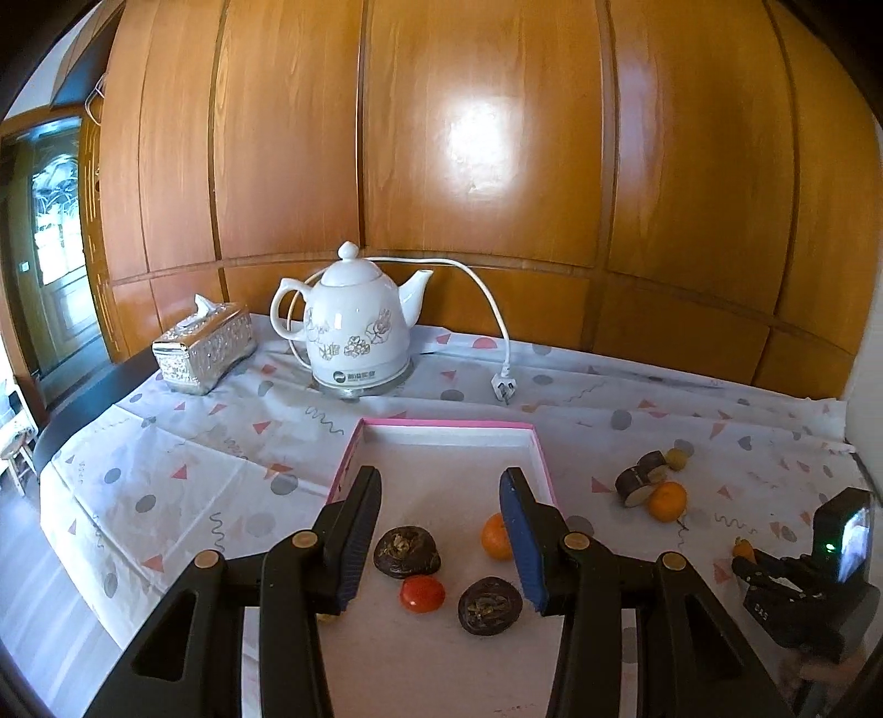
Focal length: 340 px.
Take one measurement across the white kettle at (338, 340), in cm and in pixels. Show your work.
Actual span ≈ 18.1 cm
Endpoints: (322, 386), (367, 259)
Span in the image = √((367 − 322)² + (386 − 259)²) = 135 px
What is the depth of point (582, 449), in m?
0.35
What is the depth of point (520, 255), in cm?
47.8
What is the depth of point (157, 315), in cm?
75.6
